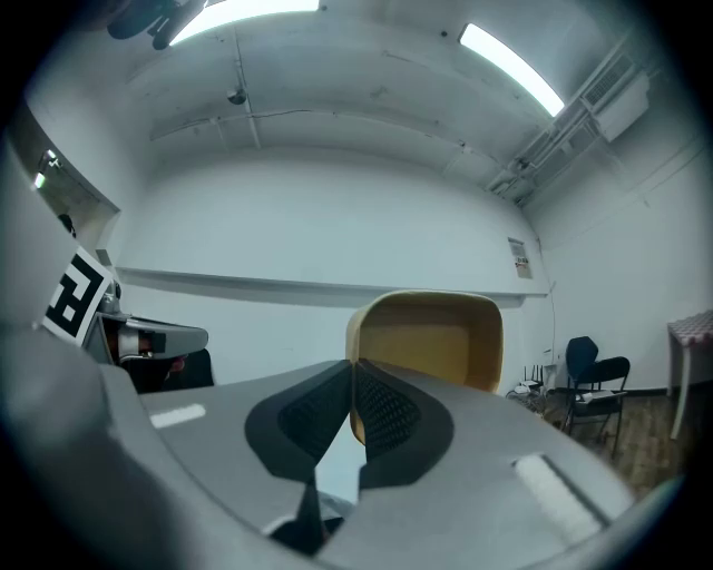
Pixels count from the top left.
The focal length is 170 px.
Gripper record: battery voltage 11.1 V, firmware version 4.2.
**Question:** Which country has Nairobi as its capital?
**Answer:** Kenya

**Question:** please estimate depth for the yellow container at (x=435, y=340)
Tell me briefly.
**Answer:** Roughly 0.14m.

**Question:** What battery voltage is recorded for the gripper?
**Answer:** The gripper's recorded battery voltage is 11.1 V.

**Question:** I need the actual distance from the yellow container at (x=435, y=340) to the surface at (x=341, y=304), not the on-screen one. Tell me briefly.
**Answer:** Somewhere around 1.27m.

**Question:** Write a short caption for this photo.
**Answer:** Gripper holding a yellow container indoors

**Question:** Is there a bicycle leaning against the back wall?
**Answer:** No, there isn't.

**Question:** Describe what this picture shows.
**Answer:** A fisheye view of a white-walled room shows a gripper with dark textured fingers at a yellow container, with a dark chair off to the right and a black-and-white marker on the left.

